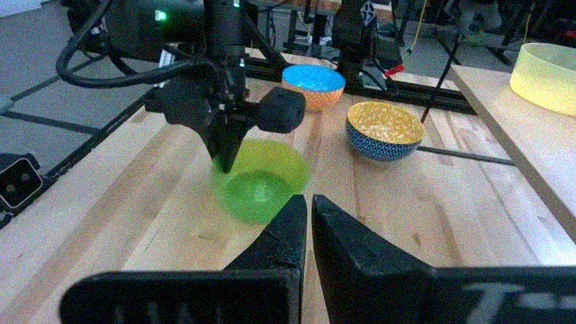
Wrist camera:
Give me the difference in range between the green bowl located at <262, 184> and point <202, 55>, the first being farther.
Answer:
The offset in depth of the green bowl located at <262, 184> relative to point <202, 55> is 90 mm.
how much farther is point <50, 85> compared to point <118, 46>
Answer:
With point <118, 46> set to zero depth, point <50, 85> sits at 1941 mm.
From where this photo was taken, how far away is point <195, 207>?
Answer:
The distance from the camera to point <195, 207> comes out to 350 mm.
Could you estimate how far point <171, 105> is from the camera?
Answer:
Seen from the camera, point <171, 105> lies at a depth of 267 mm.
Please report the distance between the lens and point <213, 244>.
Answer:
The depth of point <213, 244> is 313 mm.
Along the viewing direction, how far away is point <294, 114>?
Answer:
Point <294, 114> lies at roughly 301 mm from the camera.
